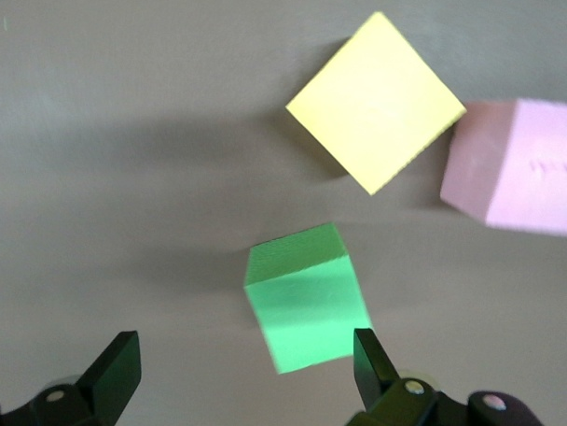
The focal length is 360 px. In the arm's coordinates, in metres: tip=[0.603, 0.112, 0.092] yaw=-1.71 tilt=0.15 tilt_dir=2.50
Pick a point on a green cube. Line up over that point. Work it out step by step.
Green cube: pixel (302, 289)
Spot straight below the gripper: (255, 296)
Error right in the image ≈ 0.026 m
Error up in the image ≈ 0.004 m
Image right, in the arm's axes = (cos(yaw), sin(yaw)) = (cos(-1.71), sin(-1.71)) = (-0.139, -0.990)
Image up, in the arm's axes = (-sin(yaw), cos(yaw)) = (0.990, -0.139)
Move = error right × image right + error up × image up = 0.026 × (-0.139, -0.990) + 0.004 × (0.990, -0.139) = (0.000, -0.026) m
New position = tip + move = (0.603, 0.112) + (0.000, -0.026) = (0.603, 0.086) m
Length of the move = √(0.000² + (-0.026)²) = 0.026 m
Already lined up (within 0.02 m)? 0.026 ≥ 0.02, so no
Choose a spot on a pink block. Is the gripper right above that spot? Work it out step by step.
Pink block: pixel (505, 175)
Spot straight below the gripper: (255, 296)
Error right in the image ≈ 0.126 m
Error up in the image ≈ 0.066 m
Image right, in the arm's axes = (cos(yaw), sin(yaw)) = (cos(-1.71), sin(-1.71)) = (-0.139, -0.990)
Image up, in the arm's axes = (-sin(yaw), cos(yaw)) = (0.990, -0.139)
Move = error right × image right + error up × image up = 0.126 × (-0.139, -0.990) + 0.066 × (0.990, -0.139) = (0.048, -0.134) m
New position = tip + move = (0.603, 0.112) + (0.048, -0.134) = (0.651, -0.022) m
Length of the move = √(0.048² + (-0.134)²) = 0.142 m
Lined up (within 0.02 m)? 0.142 ≥ 0.02, so no
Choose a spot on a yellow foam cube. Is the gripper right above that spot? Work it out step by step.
Yellow foam cube: pixel (375, 106)
Spot straight below the gripper: (255, 296)
Error right in the image ≈ 0.060 m
Error up in the image ≈ 0.099 m
Image right, in the arm's axes = (cos(yaw), sin(yaw)) = (cos(-1.71), sin(-1.71)) = (-0.139, -0.990)
Image up, in the arm's axes = (-sin(yaw), cos(yaw)) = (0.990, -0.139)
Move = error right × image right + error up × image up = 0.060 × (-0.139, -0.990) + 0.099 × (0.990, -0.139) = (0.090, -0.073) m
New position = tip + move = (0.603, 0.112) + (0.090, -0.073) = (0.693, 0.039) m
Length of the move = √(0.090² + (-0.073)²) = 0.116 m
Lined up (within 0.02 m)? 0.116 ≥ 0.02, so no
